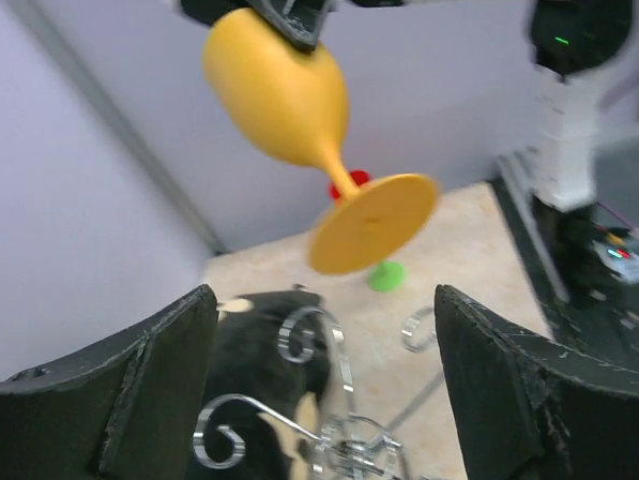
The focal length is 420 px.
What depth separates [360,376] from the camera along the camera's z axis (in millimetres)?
684

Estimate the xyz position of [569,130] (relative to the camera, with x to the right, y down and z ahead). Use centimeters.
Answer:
(30.2, -13.2, 49.7)

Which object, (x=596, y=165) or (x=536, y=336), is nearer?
(x=536, y=336)

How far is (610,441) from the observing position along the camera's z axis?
0.06 m

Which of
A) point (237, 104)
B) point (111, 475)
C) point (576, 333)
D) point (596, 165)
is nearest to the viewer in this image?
point (111, 475)

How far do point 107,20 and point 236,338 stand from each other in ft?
2.01

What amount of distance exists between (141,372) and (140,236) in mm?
876

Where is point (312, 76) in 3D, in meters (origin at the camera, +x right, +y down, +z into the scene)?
(-0.004, -0.092, 0.235)

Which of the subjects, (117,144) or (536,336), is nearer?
(536,336)

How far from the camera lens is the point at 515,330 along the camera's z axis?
9.9 cm

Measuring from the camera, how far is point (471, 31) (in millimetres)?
729

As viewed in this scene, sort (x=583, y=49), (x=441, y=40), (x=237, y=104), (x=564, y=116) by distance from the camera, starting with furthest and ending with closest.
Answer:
(x=441, y=40) → (x=564, y=116) → (x=583, y=49) → (x=237, y=104)

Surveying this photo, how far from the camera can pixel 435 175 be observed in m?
0.95

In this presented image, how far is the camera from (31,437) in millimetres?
57

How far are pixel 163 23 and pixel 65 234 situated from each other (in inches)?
16.19

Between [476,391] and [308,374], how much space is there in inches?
22.10

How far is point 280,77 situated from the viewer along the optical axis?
0.23 metres

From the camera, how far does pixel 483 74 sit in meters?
0.78

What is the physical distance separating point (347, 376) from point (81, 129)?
0.68 m

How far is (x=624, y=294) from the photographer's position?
599 millimetres

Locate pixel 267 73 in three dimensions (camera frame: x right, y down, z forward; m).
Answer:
(-0.029, -0.093, 0.234)

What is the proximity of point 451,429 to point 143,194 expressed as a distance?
2.525ft
